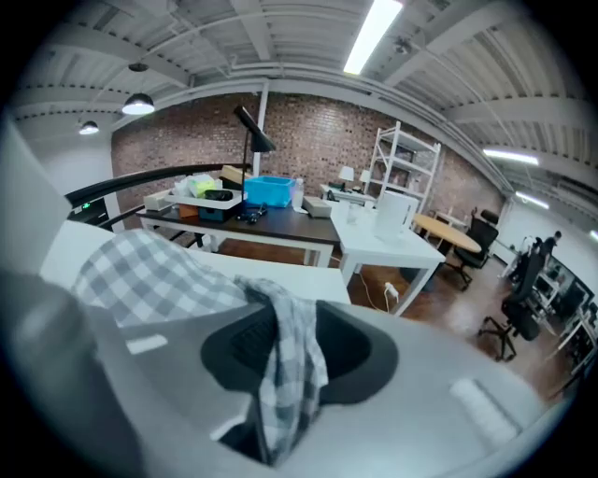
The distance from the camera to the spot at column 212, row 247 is 5.0 ft.
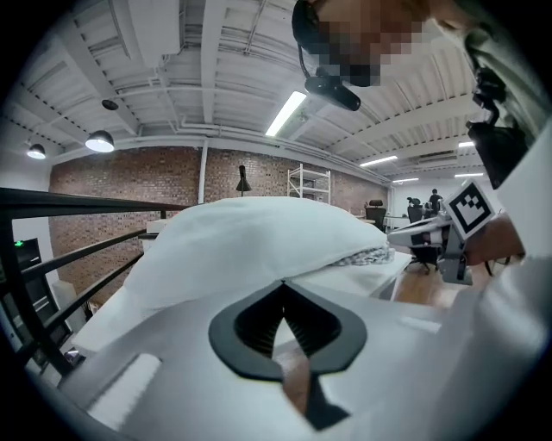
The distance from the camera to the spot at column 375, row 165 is 13.7 ft.
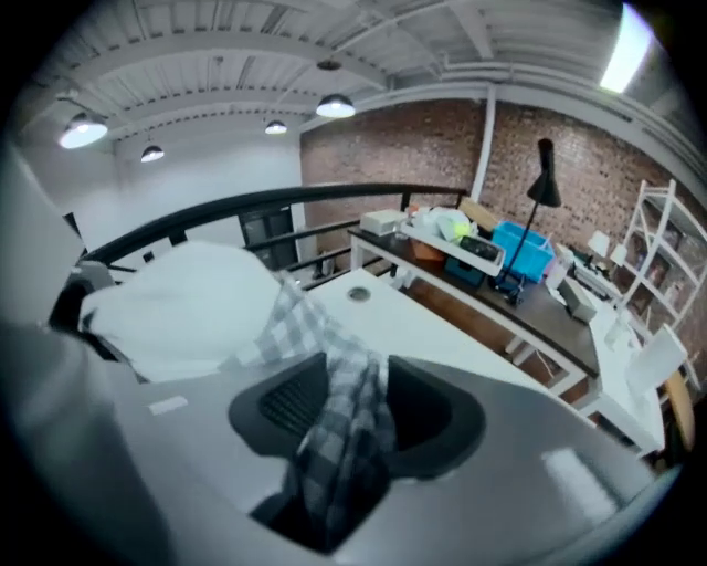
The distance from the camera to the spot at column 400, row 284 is 5.5 ft.
